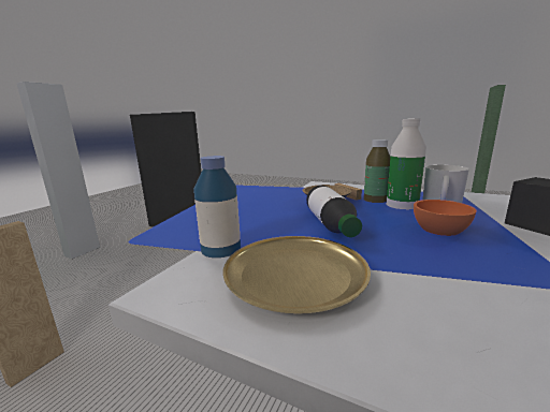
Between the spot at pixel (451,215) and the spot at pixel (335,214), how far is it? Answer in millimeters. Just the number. 160
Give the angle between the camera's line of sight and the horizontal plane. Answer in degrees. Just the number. 17
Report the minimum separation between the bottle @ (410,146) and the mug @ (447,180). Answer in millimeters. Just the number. 14
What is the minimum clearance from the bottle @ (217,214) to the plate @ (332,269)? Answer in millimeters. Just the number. 16
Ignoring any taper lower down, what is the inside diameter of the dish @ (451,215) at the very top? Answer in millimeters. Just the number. 74
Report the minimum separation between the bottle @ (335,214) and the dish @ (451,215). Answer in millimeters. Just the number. 91
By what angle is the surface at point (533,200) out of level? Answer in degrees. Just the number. 90
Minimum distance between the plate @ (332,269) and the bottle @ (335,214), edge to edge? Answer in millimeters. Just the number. 22
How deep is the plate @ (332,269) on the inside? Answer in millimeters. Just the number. 11
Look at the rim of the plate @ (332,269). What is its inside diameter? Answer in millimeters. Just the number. 156
